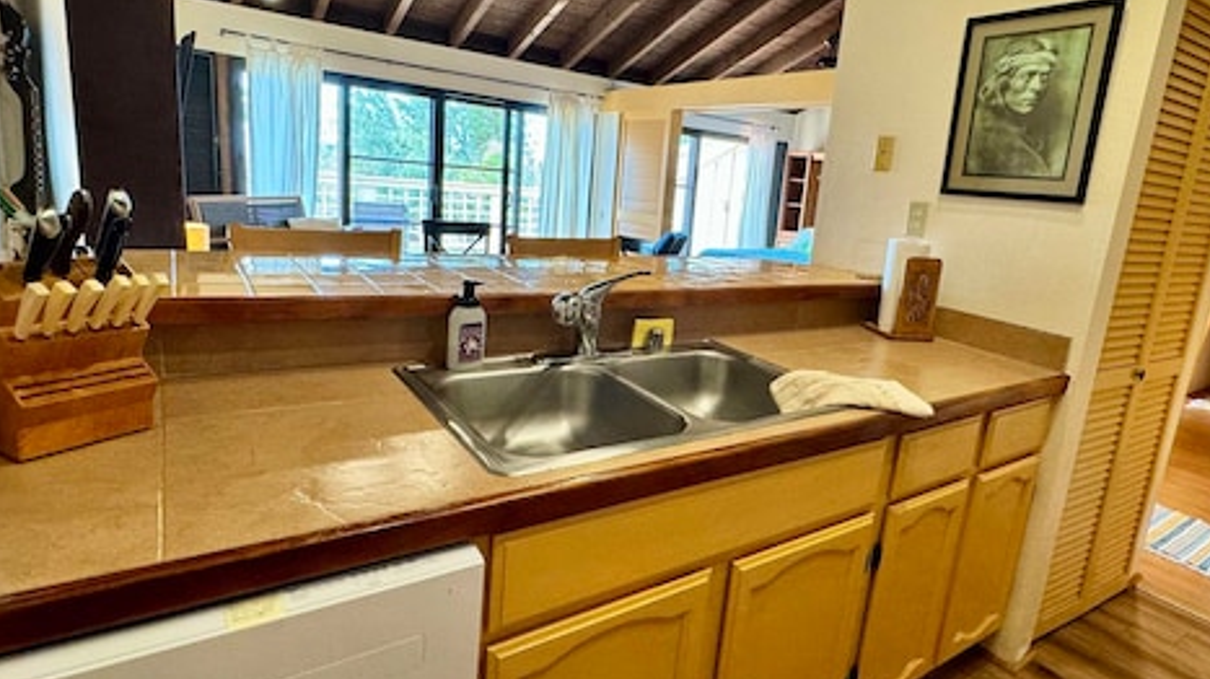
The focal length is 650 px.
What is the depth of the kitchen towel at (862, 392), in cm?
130.1
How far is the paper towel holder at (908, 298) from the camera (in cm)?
187.2
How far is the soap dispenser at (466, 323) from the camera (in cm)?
130.3
